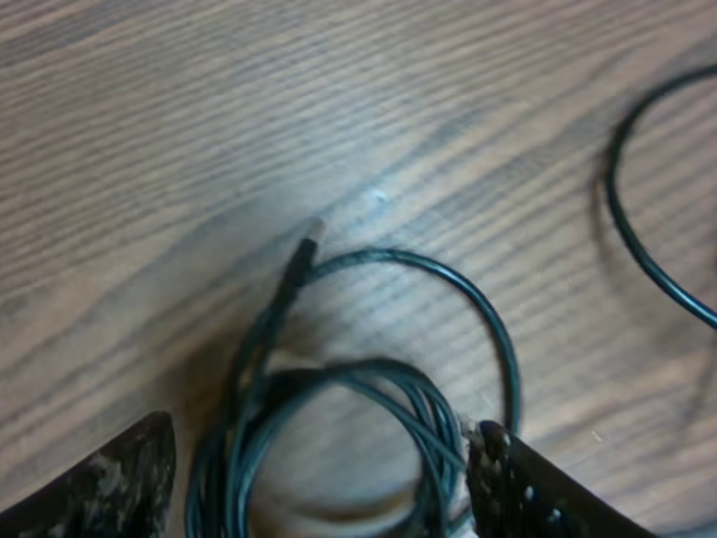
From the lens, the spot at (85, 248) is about 18 cm away.
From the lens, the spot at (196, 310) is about 18 cm away.
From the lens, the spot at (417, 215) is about 19 cm away.
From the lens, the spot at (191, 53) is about 18 cm away.
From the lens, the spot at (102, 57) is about 18 cm away.
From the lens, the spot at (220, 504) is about 16 cm away.
